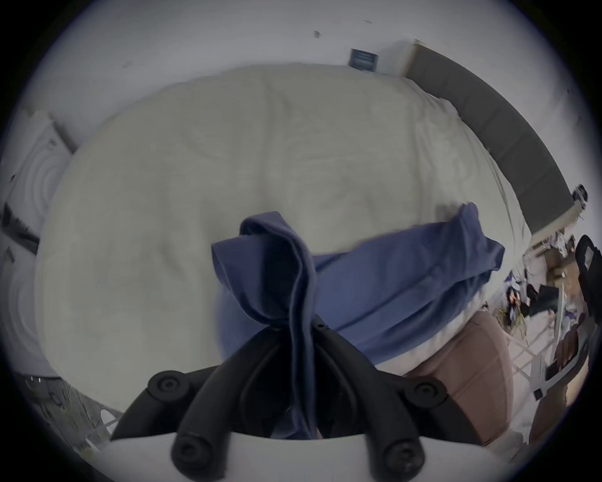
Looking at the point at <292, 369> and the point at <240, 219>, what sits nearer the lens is the point at <292, 369>.
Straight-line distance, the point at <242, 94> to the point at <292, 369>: 54.1 cm.
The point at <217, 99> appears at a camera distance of 32.8 cm.
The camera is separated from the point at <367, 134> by 32.0 cm.
